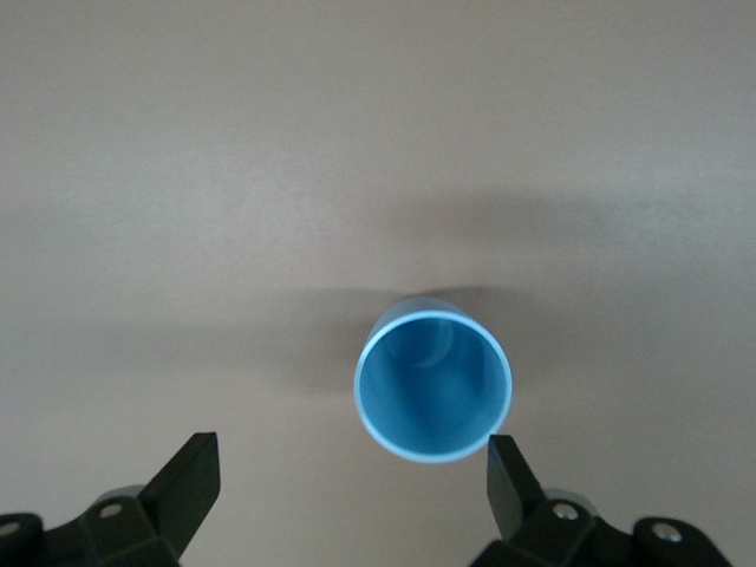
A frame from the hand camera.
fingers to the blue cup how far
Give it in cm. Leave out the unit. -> 15.7
